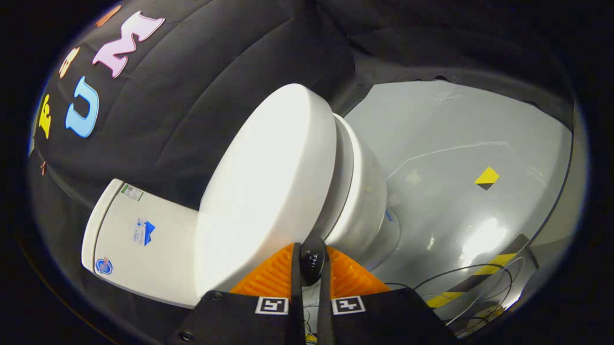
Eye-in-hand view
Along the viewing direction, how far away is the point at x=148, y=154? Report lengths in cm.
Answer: It's 64.5 centimeters away.
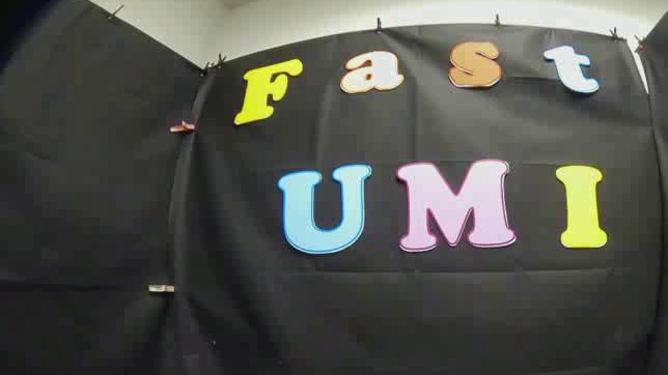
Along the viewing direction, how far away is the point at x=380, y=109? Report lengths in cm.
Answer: It's 126.4 centimeters away.
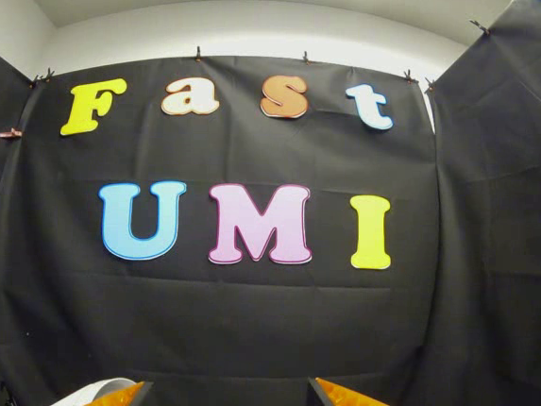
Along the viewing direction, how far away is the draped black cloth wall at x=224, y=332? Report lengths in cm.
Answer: It's 90.5 centimeters away.
